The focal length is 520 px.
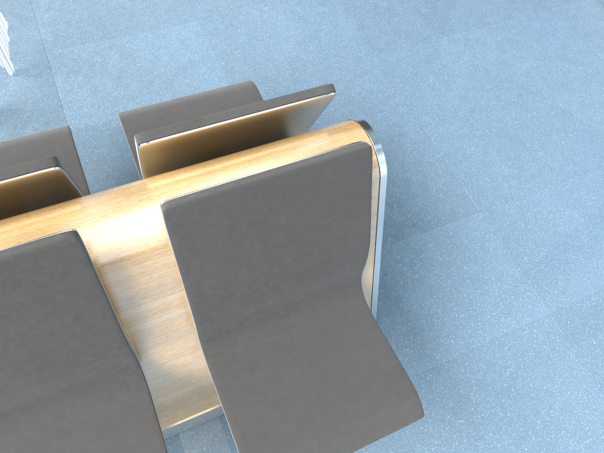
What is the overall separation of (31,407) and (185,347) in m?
0.39

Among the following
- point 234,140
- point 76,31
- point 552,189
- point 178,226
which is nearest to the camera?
point 178,226

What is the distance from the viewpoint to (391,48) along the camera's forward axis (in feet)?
8.76

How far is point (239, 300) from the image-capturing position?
131cm

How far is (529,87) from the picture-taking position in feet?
8.62

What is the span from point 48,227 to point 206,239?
34cm

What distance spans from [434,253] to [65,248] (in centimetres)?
147

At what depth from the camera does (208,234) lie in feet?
3.74

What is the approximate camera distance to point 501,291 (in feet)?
6.71

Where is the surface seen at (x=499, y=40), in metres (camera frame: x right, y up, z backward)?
(1.05, 0.99, -2.78)

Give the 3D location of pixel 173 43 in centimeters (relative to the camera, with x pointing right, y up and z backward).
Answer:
(-62, 88, -253)

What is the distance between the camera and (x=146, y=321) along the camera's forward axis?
1.31 meters

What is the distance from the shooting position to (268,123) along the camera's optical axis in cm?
132

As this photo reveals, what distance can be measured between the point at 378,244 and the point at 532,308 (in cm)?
88

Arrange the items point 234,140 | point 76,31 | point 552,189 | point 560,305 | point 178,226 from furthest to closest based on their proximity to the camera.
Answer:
1. point 76,31
2. point 552,189
3. point 560,305
4. point 234,140
5. point 178,226

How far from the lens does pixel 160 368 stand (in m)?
1.45

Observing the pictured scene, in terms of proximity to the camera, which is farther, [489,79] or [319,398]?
[489,79]

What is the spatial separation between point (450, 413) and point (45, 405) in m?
1.27

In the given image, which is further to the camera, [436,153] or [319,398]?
[436,153]

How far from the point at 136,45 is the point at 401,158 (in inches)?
53.9

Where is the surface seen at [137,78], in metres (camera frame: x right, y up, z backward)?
(-0.76, 0.68, -2.40)

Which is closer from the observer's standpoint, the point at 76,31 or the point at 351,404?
the point at 351,404

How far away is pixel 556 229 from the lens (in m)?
2.22
